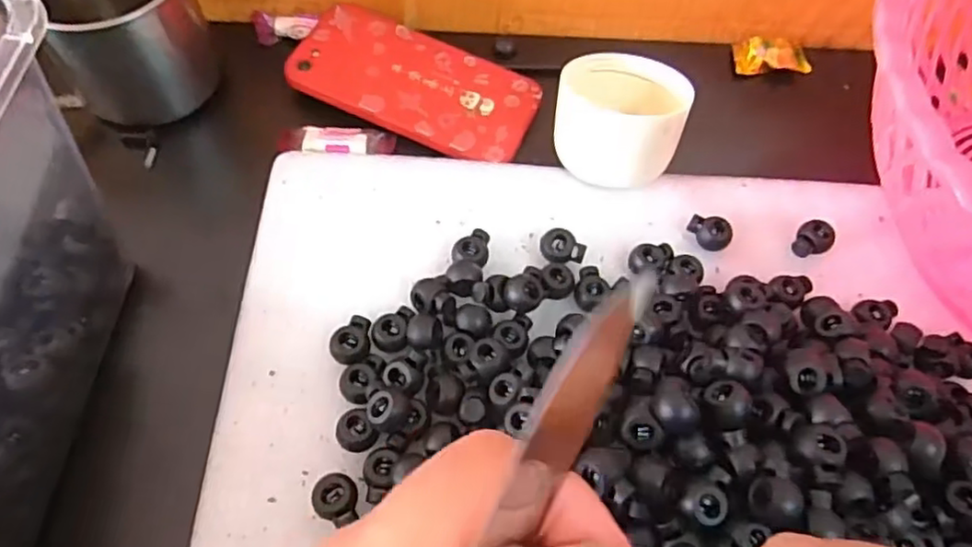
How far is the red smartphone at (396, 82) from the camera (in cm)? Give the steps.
Edges: (300, 40), (526, 134)
Actual size parallel to the image plane ≈ 14.1 cm
Size in pixels = sqrt((526 - 300)^2 + (134 - 40)^2) = 245 px
Focal length ≈ 650 px
Distance from the camera = focal length * actual size / size in pixels = 650 * 14.1 / 245 = 37.4 cm
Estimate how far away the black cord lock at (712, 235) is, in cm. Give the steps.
Edges: (686, 229), (732, 229)
Actual size parallel to the image plane ≈ 2.4 cm
Size in pixels = 732 - 686 = 46 px
Distance from the camera = focal length * actual size / size in pixels = 650 * 2.4 / 46 = 33.9 cm
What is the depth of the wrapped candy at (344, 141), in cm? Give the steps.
Edges: (281, 138), (395, 142)
Actual size parallel to the image plane ≈ 6.3 cm
Size in pixels = sqrt((395 - 281)^2 + (142 - 138)^2) = 114 px
Distance from the camera = focal length * actual size / size in pixels = 650 * 6.3 / 114 = 35.9 cm
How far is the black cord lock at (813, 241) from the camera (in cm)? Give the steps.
Edges: (795, 238), (835, 238)
Actual size parallel to the image plane ≈ 2.1 cm
Size in pixels = 835 - 795 = 40 px
Distance from the camera = focal length * actual size / size in pixels = 650 * 2.1 / 40 = 34.1 cm
